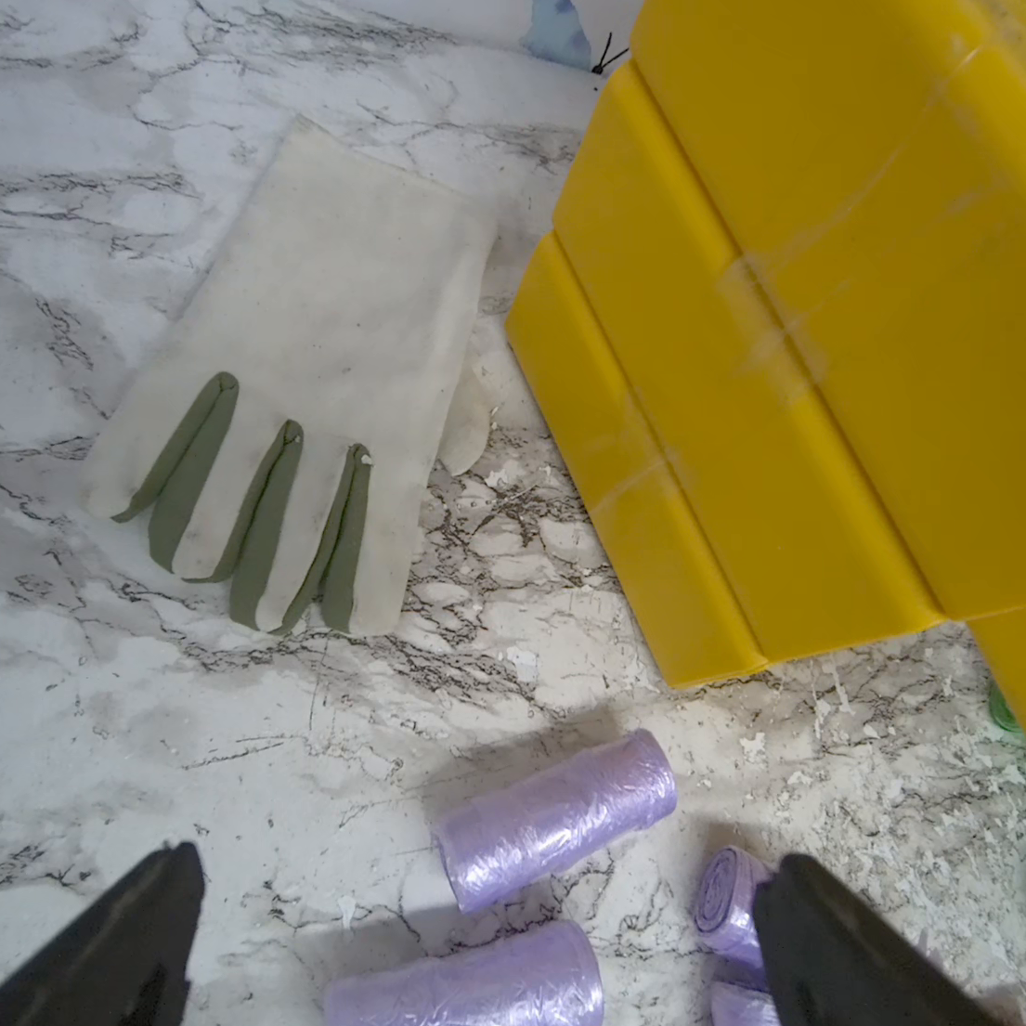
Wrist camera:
Physically, the yellow drawer near (821, 572) is about 196 millimeters in length.
